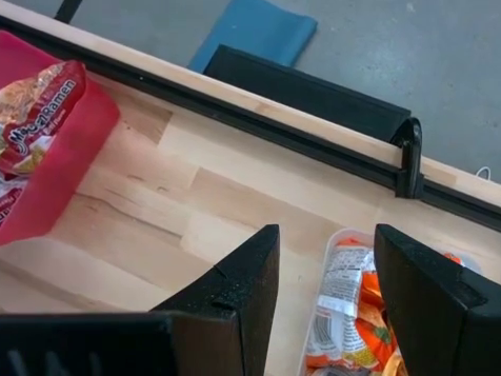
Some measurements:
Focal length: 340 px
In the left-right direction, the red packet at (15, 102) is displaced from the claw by 264 millimetres to the left.
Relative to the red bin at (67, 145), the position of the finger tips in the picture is lower.
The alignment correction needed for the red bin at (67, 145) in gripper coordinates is 245 millimetres to the left and 26 millimetres down.
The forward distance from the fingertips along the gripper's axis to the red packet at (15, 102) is 209 millimetres.
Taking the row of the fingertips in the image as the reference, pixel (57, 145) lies above it.
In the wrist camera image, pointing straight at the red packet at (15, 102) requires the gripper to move up.
